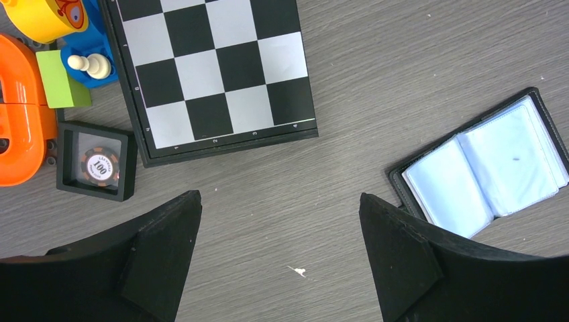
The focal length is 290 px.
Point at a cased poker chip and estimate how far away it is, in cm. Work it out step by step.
Location: (99, 159)
Edges: (99, 147), (99, 186)
Size in pixels = 186 − 147 = 39 px
Actual size ≈ 4.0 cm
Distance from the camera = focal length × actual size ÷ size in pixels = 290 × 4.0 ÷ 39 = 29.7 cm
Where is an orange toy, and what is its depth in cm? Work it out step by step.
Location: (28, 123)
Edges: (28, 48), (28, 179)
Size in pixels = 179 − 48 = 131 px
Actual size ≈ 12.3 cm
Distance from the camera = focal length × actual size ÷ size in pixels = 290 × 12.3 ÷ 131 = 27.2 cm
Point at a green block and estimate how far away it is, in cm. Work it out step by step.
Location: (68, 94)
Edges: (57, 50), (70, 106)
Size in pixels = √((70 − 57)² + (106 − 50)²) = 57 px
Actual size ≈ 4.9 cm
Distance from the camera = focal length × actual size ÷ size in pixels = 290 × 4.9 ÷ 57 = 24.9 cm
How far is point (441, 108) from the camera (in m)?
0.28
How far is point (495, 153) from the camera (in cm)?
27.5
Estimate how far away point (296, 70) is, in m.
0.24
